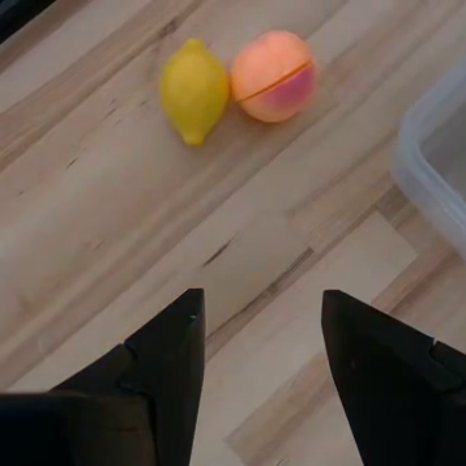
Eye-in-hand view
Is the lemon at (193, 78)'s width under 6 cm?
yes

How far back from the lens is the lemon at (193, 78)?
24.5 cm

